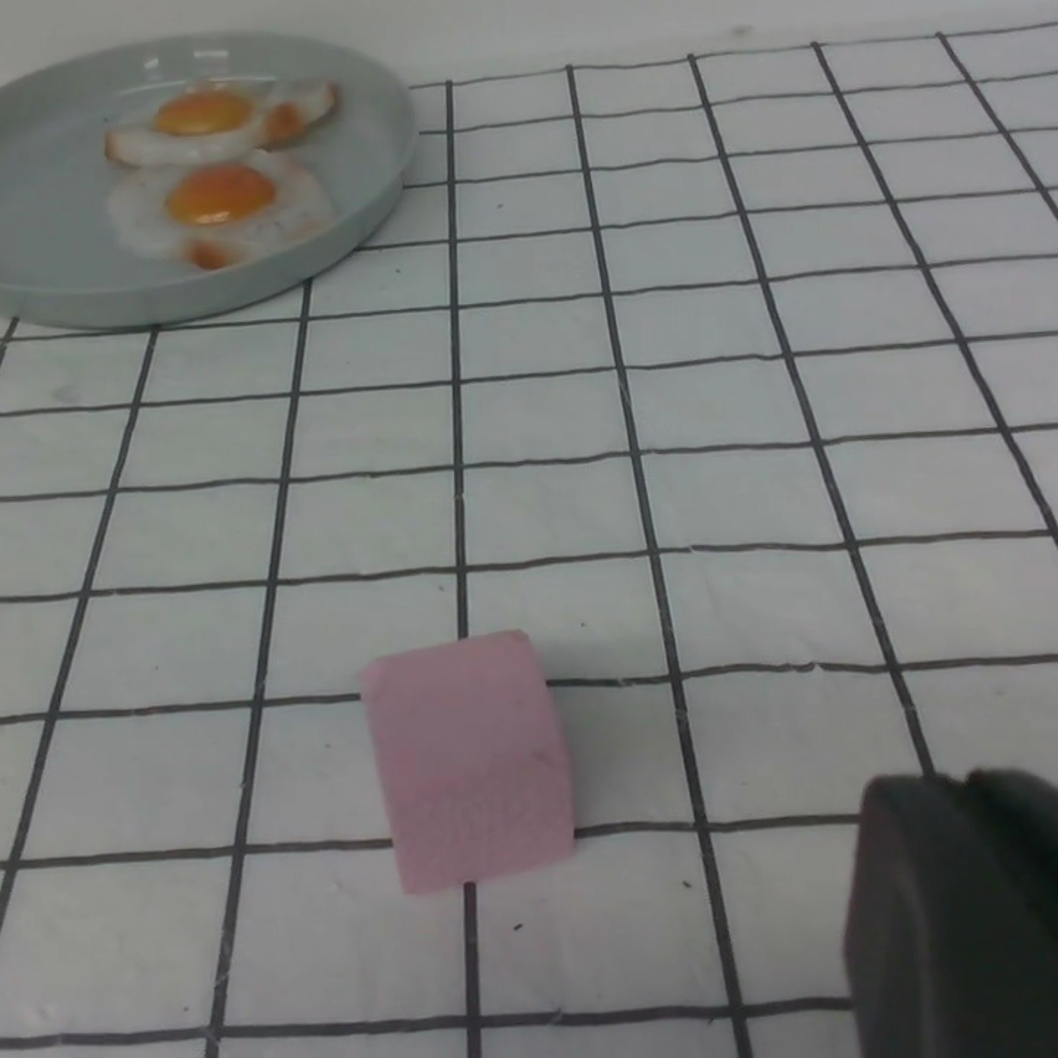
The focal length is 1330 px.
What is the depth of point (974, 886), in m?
0.09
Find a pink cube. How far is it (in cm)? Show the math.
Pixel: (462, 714)
Endpoints: (448, 644), (496, 876)
Apparent size = √((496 - 448)² + (876 - 644)²) = 237 px
Actual size ≈ 4.7 cm
Depth = focal length · actual size / apparent size = 1330 · 4.7 / 237 = 26.4 cm
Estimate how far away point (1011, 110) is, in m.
0.47
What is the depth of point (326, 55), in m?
0.53
